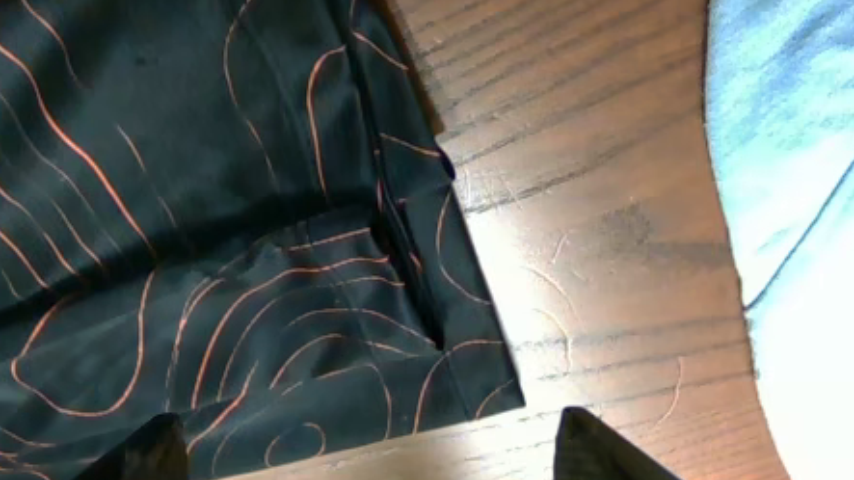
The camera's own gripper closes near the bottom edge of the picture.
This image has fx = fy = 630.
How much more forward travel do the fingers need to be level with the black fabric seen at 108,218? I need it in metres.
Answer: 0.089 metres
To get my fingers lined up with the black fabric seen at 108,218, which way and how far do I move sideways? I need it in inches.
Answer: 2.9 inches left
